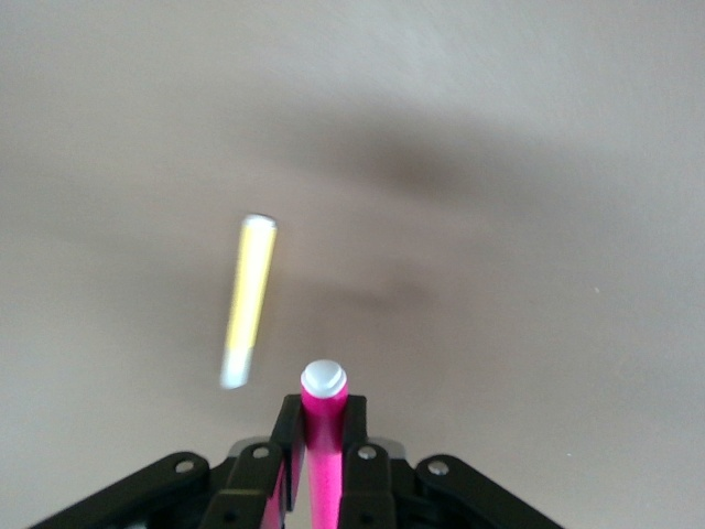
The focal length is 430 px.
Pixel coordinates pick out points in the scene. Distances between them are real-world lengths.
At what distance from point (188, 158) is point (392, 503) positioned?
0.783ft

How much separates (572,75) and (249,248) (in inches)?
8.35

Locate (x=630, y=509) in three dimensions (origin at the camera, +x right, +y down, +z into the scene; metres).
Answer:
(0.210, 0.186, 0.323)

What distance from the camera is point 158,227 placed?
0.286 meters

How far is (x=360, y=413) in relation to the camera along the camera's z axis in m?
0.145

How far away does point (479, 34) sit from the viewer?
221mm

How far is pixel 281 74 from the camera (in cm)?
24.1

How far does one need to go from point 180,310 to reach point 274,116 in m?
0.155

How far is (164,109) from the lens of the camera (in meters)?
0.256

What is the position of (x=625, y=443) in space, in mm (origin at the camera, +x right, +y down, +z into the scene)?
(193, 127, 302)

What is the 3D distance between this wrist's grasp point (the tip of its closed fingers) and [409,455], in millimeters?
196

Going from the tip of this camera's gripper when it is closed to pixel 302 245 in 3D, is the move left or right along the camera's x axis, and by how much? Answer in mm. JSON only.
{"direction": "left", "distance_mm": 24}

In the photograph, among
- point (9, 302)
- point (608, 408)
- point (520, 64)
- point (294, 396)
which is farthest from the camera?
point (9, 302)

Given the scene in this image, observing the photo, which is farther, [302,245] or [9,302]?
[9,302]

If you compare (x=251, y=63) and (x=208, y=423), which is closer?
(x=251, y=63)

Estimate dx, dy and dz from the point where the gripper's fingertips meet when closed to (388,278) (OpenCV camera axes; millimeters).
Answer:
(32, -52, 116)

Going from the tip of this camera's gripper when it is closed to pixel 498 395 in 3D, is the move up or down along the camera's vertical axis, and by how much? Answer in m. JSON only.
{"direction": "down", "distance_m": 0.032}

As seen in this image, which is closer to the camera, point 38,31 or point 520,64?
point 520,64

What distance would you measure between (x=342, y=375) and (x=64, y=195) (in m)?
0.253

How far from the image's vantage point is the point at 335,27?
0.229 metres

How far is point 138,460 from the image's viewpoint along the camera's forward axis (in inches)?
14.54

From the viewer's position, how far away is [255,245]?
0.279m

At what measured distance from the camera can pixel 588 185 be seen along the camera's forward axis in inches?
9.52

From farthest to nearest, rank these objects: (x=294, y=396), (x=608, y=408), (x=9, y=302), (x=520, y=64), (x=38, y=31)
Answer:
(x=9, y=302) → (x=608, y=408) → (x=38, y=31) → (x=520, y=64) → (x=294, y=396)

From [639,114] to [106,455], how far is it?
1.543 ft

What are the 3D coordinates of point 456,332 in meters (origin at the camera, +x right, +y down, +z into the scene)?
(0.068, 0.044, 0.287)

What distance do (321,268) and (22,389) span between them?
0.942 feet
